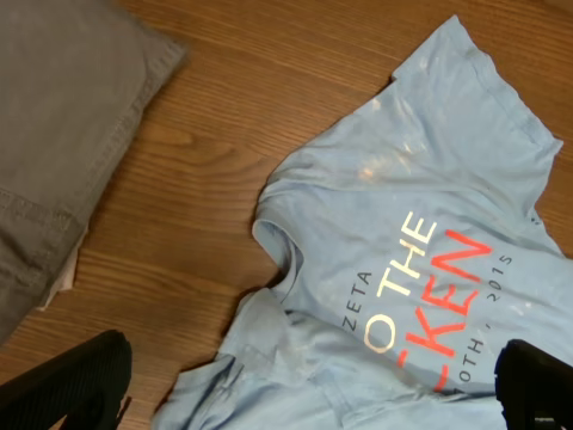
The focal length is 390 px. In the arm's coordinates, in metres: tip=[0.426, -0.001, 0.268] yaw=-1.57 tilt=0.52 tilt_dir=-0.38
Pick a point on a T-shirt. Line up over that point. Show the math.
T-shirt: pixel (406, 240)
Going straight down, the gripper lands at: (254, 258)
Error right in the picture ≈ 0.148 m
Error up in the picture ≈ 0.017 m
Picture right, in the arm's axes = (cos(yaw), sin(yaw)) = (cos(-1.57), sin(-1.57)) = (0.001, -1.000)
Picture up, in the arm's axes = (-sin(yaw), cos(yaw)) = (1.000, 0.001)
Move = error right × picture right + error up × picture up = 0.148 × (0.001, -1.000) + 0.017 × (1.000, 0.001) = (0.017, -0.148) m
Target = tip + move = (0.426, -0.001) + (0.017, -0.148) = (0.443, -0.149) m
Length of the move = √(0.017² + (-0.148)²) = 0.149 m
Lined up to begin with (within 0.02 m)? 0.149 ≥ 0.02, so no
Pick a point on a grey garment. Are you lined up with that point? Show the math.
Grey garment: pixel (54, 67)
Going straight down, the gripper lands at: (254, 258)
Error right in the picture ≈ -0.143 m
Error up in the picture ≈ 0.138 m
Picture right, in the arm's axes = (cos(yaw), sin(yaw)) = (cos(-1.57), sin(-1.57)) = (0.001, -1.000)
Picture up, in the arm's axes = (-sin(yaw), cos(yaw)) = (1.000, 0.001)
Move = error right × picture right + error up × picture up = -0.143 × (0.001, -1.000) + 0.138 × (1.000, 0.001) = (0.138, 0.143) m
Target = tip + move = (0.426, -0.001) + (0.138, 0.143) = (0.564, 0.142) m
Length of the move = √(0.138² + 0.143²) = 0.199 m
Lined up (within 0.02 m)? 0.199 ≥ 0.02, so no
